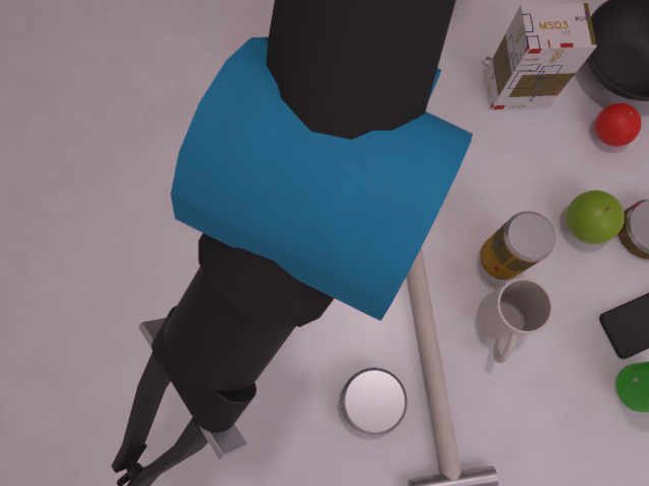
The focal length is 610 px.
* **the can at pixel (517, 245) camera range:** 0.750 m
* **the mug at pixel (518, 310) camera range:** 0.848 m
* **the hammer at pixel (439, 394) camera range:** 0.795 m
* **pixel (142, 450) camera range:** 0.460 m
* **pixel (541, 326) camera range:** 0.751 m
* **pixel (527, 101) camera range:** 0.913 m
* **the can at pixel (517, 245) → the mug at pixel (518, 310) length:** 0.139 m
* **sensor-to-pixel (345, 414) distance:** 0.780 m
